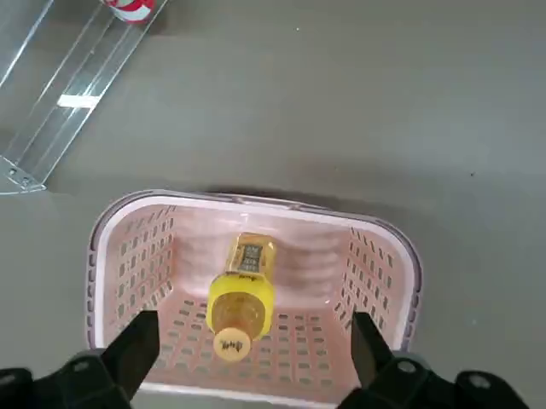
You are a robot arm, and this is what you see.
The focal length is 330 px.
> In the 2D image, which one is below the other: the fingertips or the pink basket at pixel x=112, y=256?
the fingertips
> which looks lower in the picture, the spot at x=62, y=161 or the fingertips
the fingertips
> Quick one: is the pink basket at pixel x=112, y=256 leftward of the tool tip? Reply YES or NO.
YES
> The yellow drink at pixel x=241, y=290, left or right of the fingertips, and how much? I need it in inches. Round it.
1 in to the left
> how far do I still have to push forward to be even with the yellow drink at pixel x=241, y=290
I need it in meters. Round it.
0.13 m
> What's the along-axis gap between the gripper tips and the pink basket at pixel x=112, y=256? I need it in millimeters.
140 mm
